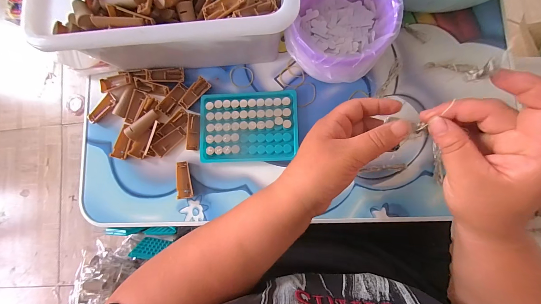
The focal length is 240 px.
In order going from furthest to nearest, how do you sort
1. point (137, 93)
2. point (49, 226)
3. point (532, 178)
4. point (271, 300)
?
point (49, 226)
point (137, 93)
point (271, 300)
point (532, 178)

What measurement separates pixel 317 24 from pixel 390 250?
0.330m

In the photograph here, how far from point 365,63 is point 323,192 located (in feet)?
0.477

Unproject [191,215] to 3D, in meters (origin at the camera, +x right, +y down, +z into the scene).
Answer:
(-0.106, 0.085, 0.321)

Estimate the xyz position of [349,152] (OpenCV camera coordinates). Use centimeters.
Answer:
(6.5, 0.1, 19.6)

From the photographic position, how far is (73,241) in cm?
89.4

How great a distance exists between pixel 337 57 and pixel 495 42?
24.4cm

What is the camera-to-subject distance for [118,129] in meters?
0.348

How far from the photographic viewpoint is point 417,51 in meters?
0.318

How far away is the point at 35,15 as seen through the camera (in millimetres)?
250

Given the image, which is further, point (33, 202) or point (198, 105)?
point (33, 202)

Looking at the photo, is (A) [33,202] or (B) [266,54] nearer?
(B) [266,54]

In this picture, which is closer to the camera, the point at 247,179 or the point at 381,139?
the point at 381,139

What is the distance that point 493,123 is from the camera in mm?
179

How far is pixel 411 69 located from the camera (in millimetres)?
320

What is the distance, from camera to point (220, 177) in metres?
0.326

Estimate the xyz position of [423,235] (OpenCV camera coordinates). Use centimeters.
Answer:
(22.2, 12.1, 34.6)

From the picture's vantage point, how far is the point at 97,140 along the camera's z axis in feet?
1.149

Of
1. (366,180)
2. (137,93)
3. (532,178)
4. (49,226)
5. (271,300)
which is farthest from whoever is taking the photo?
(49,226)

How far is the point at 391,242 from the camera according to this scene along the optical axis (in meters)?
0.358

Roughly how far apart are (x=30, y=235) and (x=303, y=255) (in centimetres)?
110.3

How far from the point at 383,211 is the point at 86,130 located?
0.427m

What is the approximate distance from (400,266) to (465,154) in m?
0.238
